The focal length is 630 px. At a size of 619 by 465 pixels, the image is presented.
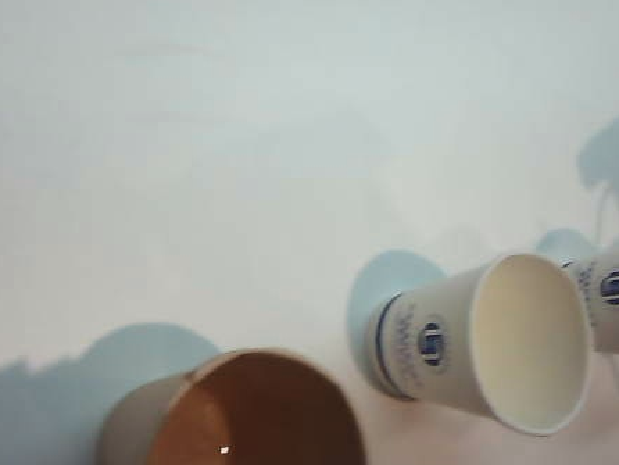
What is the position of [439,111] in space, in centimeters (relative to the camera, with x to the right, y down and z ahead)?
(7.5, -7.0, 36.5)

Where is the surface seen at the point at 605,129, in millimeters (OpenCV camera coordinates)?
(209, -72, 441)

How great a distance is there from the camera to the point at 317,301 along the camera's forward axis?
0.993 ft

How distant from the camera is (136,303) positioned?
10.30 inches

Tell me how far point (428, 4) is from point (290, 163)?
0.143m

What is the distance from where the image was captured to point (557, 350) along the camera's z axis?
26.9 centimetres

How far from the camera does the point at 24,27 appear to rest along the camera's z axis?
0.853ft

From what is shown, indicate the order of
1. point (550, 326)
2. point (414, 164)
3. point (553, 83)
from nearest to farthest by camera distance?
1. point (550, 326)
2. point (414, 164)
3. point (553, 83)

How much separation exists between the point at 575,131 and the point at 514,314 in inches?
8.07

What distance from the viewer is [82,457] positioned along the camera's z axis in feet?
0.794

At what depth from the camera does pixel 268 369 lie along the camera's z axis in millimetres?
205

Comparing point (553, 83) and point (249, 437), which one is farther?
point (553, 83)

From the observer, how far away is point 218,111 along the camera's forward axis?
29.5 centimetres

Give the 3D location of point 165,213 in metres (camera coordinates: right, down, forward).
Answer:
(-0.062, -0.008, 0.274)

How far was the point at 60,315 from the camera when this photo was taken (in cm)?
24.7

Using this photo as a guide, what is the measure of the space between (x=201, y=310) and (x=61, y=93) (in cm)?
10.5

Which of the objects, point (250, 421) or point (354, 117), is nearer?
point (250, 421)

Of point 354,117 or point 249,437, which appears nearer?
point 249,437

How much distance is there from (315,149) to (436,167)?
0.258ft

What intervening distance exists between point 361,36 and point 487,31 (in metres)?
0.100

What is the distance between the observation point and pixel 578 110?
0.429 m

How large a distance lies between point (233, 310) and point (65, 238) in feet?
0.247

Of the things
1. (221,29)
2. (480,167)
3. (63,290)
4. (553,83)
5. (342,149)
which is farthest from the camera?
(553,83)
